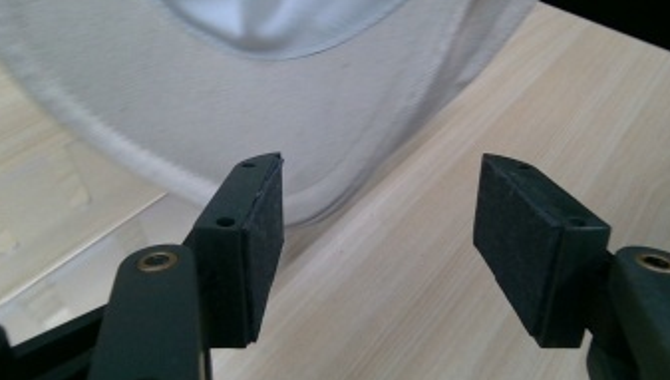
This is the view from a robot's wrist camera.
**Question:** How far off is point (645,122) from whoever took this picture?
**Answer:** The scene depth at point (645,122) is 329mm.

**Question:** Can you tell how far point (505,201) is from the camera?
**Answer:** The camera is separated from point (505,201) by 95mm.

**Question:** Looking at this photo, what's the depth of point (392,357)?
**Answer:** Point (392,357) has a depth from the camera of 216mm.

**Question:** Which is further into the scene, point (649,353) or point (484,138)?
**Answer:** From the camera's viewpoint, the farther of point (649,353) and point (484,138) is point (484,138).

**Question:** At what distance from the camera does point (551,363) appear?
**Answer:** The scene depth at point (551,363) is 214mm.

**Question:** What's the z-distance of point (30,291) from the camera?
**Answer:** Point (30,291) is at a depth of 235mm.

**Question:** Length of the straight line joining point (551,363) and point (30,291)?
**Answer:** distance from point (551,363) to point (30,291) is roughly 275mm

